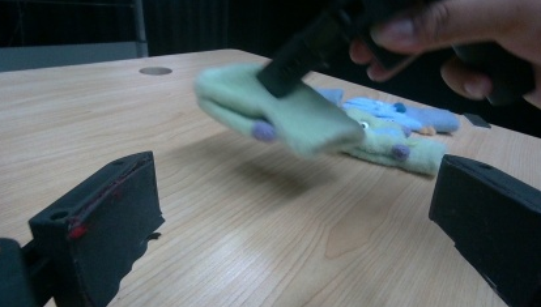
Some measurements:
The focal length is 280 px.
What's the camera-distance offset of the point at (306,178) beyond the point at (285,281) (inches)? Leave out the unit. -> 3.4
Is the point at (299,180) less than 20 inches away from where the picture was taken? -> Yes
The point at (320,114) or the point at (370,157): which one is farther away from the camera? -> point at (370,157)
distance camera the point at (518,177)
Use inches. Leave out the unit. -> 11.0
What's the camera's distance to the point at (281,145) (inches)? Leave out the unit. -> 11.0
